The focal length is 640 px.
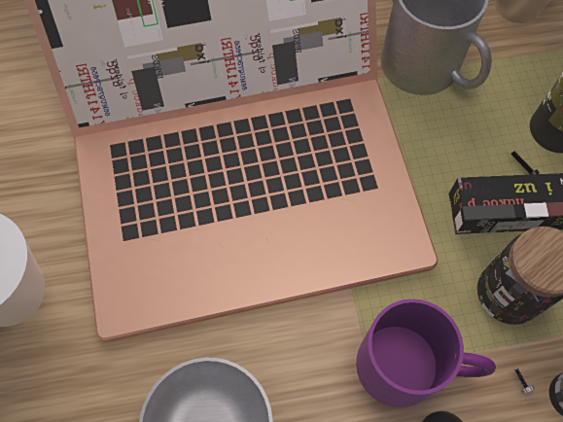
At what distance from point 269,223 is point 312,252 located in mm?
53

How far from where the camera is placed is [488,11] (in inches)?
30.09

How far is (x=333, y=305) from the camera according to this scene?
62.3 centimetres

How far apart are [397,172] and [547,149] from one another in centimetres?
17.0

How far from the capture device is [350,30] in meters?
0.673

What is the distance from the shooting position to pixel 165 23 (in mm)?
633

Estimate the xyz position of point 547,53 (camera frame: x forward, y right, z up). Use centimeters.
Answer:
(73.9, 30.8, 18.2)

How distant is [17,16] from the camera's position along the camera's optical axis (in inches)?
30.01

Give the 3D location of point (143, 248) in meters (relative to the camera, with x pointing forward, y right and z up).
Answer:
(0.633, -0.136, -0.037)

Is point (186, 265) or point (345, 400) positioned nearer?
point (345, 400)

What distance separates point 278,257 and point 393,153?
0.167 metres

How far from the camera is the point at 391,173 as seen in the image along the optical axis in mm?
665

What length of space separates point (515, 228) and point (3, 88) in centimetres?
57.6

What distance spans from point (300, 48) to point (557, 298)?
1.155 feet

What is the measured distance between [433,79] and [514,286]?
0.843ft

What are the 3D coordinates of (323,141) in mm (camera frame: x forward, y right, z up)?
(679, 44, 74)

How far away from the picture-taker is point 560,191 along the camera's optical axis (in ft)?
2.058

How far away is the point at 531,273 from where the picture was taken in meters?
0.524

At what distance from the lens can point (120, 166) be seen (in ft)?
2.191
